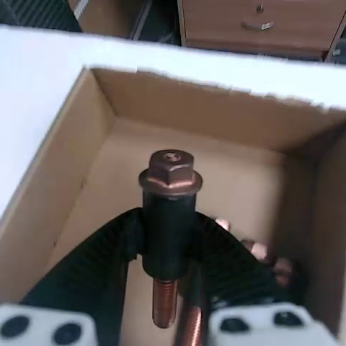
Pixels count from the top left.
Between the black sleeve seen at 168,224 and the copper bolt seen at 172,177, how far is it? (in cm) approx. 2 cm
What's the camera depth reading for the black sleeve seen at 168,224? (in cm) approx. 12 cm
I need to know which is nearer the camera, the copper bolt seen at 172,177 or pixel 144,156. the copper bolt seen at 172,177
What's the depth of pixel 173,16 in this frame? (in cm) approx. 139 cm
